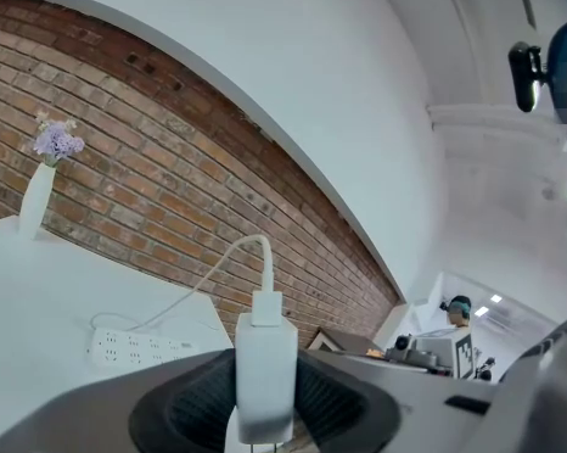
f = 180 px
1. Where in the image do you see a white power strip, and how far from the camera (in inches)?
(144,345), 9.8in
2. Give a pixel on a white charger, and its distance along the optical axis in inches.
(264,373), 2.9in
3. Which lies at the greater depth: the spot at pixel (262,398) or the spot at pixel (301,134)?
The spot at pixel (301,134).
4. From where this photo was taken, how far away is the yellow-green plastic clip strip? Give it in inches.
Not in the image.
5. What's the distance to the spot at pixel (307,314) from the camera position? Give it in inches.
45.6in.
